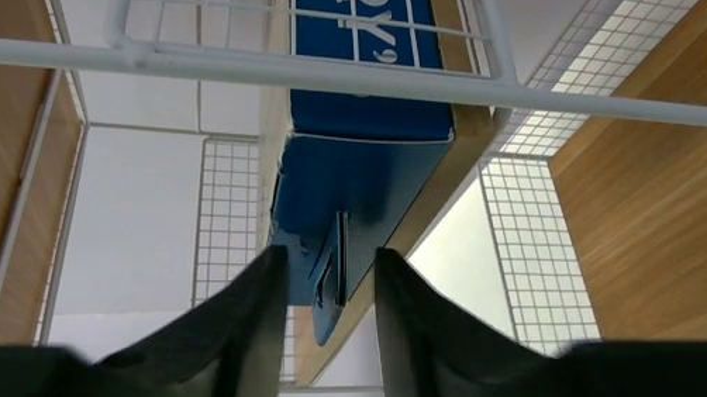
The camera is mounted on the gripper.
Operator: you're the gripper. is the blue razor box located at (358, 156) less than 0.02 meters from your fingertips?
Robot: No
